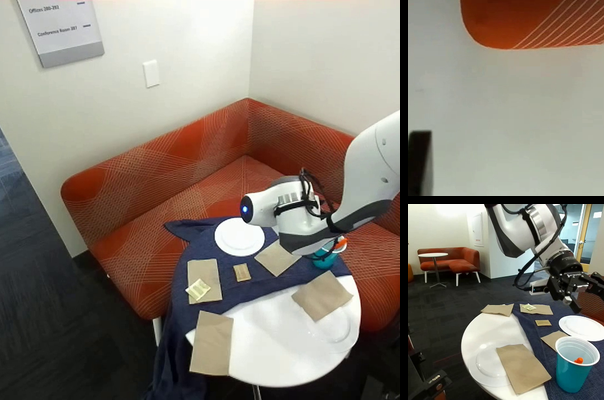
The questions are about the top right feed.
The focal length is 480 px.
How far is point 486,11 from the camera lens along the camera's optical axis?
86.2 cm

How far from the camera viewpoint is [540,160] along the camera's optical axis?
3.177 ft

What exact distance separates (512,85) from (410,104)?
22.5 cm

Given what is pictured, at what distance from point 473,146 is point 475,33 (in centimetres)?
24.1

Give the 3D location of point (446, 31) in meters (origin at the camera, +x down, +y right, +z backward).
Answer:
(-0.140, -0.126, -1.005)

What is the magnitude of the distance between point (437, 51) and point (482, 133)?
0.649 ft

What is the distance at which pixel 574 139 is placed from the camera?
3.133 feet

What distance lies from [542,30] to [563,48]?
4.45 inches

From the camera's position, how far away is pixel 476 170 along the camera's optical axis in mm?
993

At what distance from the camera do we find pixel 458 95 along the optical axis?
3.281 ft

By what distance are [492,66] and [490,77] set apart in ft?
0.080

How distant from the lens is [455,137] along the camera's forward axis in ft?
3.286

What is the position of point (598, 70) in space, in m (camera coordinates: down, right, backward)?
(-0.053, 0.178, -0.946)

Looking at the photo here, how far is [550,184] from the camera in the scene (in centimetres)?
96.5

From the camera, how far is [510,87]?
3.212ft

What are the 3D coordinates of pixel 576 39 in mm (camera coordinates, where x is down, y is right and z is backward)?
(-104, 123, -862)

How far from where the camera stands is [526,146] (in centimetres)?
97.3

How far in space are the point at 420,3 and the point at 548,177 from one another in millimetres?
450
